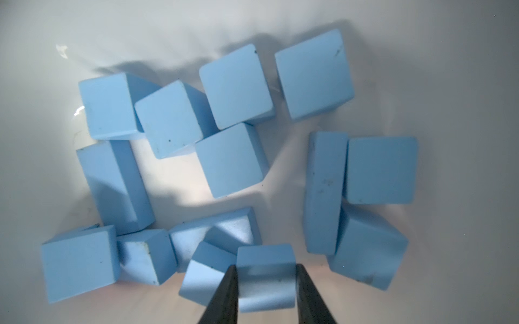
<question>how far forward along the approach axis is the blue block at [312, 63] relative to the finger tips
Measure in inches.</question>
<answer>1.3</answer>
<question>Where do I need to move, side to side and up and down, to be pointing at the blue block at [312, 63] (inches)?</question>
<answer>right 0.9 and up 3.6</answer>
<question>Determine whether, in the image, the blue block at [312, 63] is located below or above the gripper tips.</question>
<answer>above</answer>
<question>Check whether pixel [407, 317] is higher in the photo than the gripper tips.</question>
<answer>no</answer>
